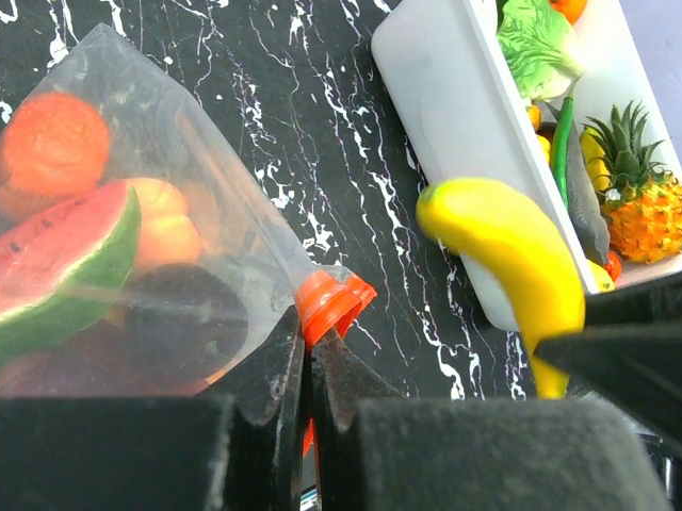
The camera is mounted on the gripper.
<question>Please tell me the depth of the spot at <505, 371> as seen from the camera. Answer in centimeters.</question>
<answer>55.8 cm</answer>
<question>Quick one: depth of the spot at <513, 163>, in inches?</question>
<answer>16.6 in</answer>
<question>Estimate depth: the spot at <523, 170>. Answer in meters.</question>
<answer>0.416 m</answer>
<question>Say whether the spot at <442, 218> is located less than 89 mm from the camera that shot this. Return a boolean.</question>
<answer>false</answer>
